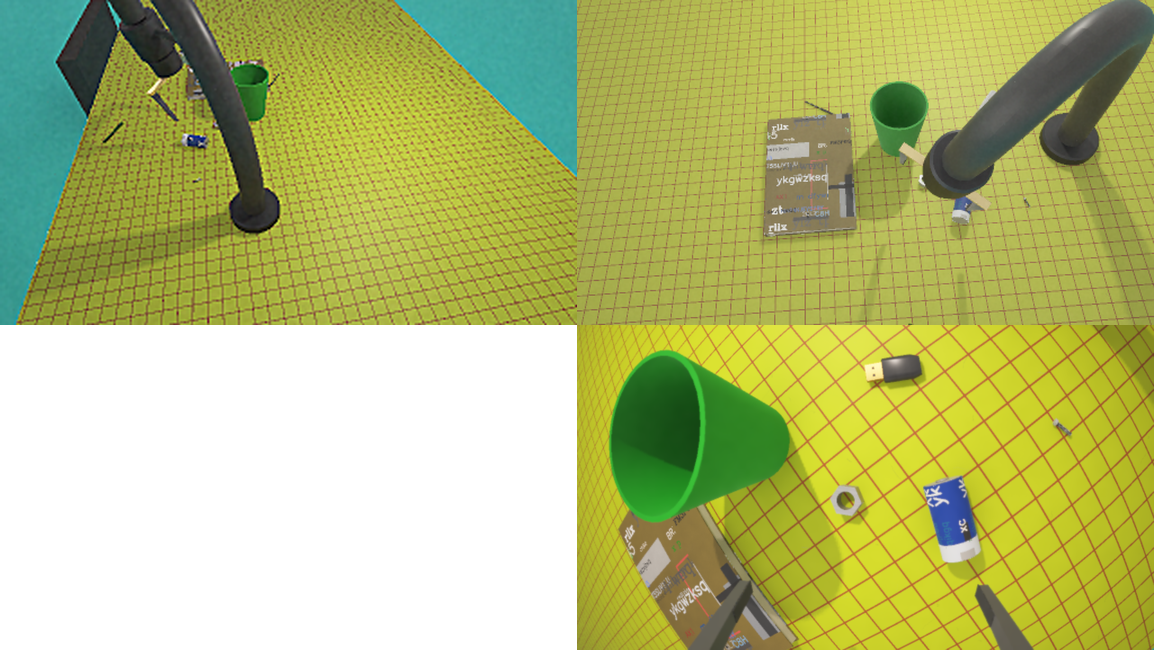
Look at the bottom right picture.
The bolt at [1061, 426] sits 16.9cm from the camera.
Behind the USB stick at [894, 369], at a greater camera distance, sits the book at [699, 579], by 4.8cm.
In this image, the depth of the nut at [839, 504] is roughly 20.4cm.
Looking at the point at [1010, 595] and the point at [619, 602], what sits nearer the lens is the point at [1010, 595].
